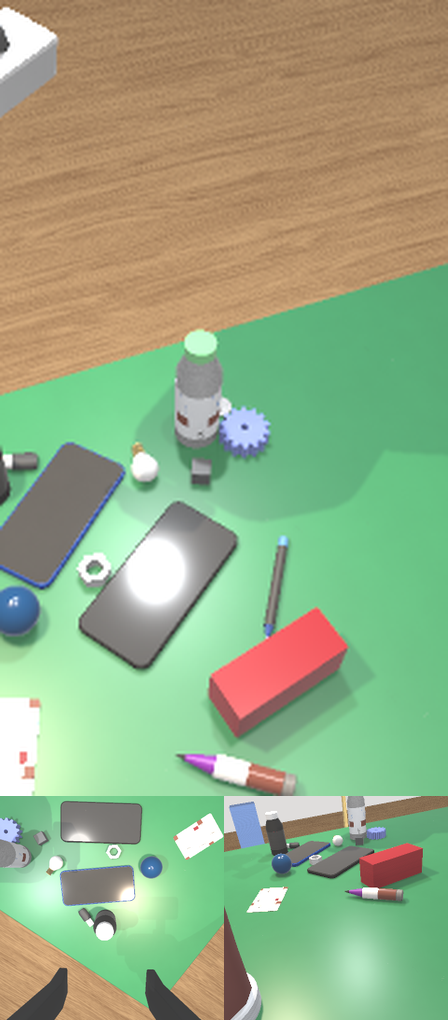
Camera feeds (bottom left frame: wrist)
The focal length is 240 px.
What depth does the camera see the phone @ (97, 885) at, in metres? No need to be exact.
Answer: 0.48
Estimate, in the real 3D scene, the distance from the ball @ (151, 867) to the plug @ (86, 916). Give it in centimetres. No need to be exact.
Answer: 16
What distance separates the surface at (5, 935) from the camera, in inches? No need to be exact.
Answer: 56
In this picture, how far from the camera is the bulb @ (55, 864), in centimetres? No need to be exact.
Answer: 45
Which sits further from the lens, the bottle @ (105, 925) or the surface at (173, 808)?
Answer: surface at (173, 808)
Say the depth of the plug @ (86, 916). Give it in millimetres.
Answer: 483
